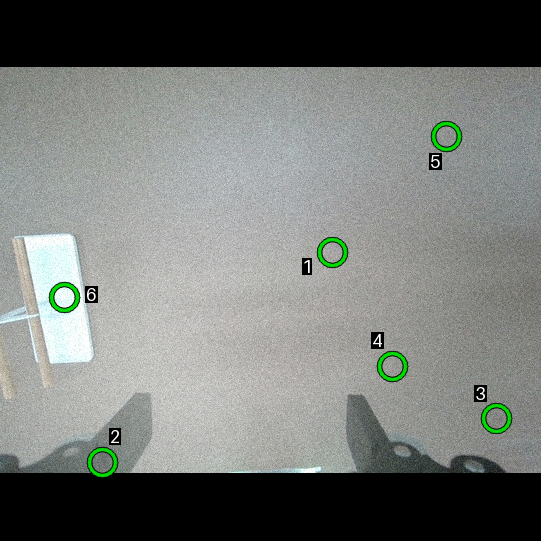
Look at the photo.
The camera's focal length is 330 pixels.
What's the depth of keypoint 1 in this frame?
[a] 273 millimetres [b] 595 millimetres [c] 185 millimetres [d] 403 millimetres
[b] 595 millimetres
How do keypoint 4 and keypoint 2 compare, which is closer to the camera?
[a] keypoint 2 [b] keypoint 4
[a] keypoint 2
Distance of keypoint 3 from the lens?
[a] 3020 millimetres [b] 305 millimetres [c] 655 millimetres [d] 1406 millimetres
[c] 655 millimetres
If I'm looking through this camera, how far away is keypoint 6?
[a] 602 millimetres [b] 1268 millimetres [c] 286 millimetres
[a] 602 millimetres
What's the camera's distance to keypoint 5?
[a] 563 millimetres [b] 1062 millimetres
[a] 563 millimetres
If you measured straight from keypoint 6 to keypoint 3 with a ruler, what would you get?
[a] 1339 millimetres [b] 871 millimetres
[b] 871 millimetres
